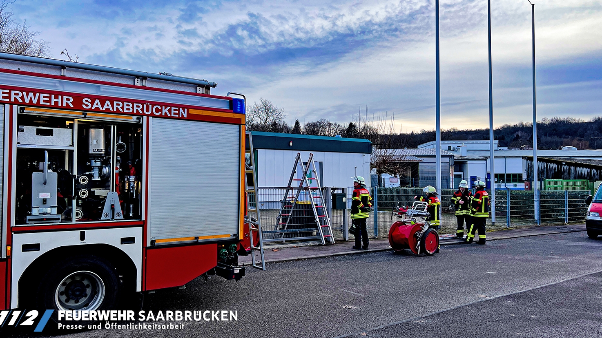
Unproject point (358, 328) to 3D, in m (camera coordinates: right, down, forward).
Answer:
(0.67, 1.87, 5.21)

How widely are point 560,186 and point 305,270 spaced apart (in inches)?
989

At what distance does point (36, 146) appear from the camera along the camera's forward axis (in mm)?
4831

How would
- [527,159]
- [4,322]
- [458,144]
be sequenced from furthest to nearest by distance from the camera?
[458,144]
[527,159]
[4,322]

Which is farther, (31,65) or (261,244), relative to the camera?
(261,244)

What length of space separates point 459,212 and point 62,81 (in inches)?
440

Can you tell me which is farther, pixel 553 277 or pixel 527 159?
pixel 527 159

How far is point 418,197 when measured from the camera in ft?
51.5

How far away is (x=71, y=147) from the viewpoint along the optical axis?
16.8 ft

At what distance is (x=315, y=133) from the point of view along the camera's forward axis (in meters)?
67.5

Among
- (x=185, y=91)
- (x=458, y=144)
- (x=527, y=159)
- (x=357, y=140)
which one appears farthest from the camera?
(x=458, y=144)

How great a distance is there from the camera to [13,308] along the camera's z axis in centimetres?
464

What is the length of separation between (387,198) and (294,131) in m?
55.5

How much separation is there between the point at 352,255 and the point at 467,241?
443 cm

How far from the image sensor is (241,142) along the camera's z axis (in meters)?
6.11

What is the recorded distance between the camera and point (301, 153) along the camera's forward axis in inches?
965

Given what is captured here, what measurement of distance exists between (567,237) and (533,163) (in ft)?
21.2

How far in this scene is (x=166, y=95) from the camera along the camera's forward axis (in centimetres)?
566

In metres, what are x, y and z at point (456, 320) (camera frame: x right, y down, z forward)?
(1.92, 1.87, 5.52)

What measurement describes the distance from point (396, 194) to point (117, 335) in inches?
500

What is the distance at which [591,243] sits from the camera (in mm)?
13605

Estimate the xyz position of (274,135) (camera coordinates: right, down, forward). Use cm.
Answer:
(-141, -176, 2341)

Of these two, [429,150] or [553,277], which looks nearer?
[553,277]
